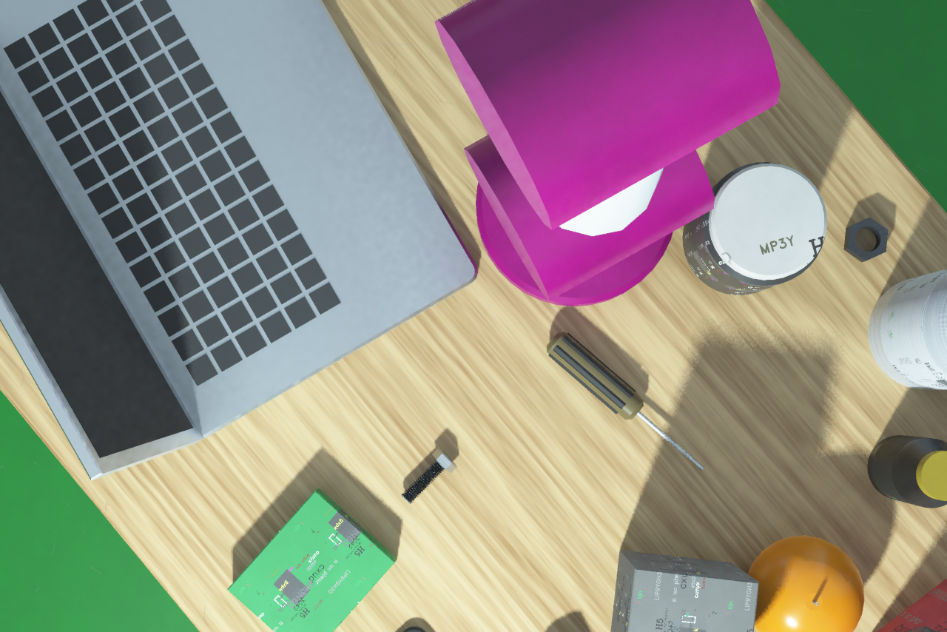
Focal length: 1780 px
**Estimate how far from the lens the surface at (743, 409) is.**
roughly 119.7 cm

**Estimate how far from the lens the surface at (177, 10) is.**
roughly 119.9 cm

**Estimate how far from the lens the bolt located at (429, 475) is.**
roughly 118.4 cm

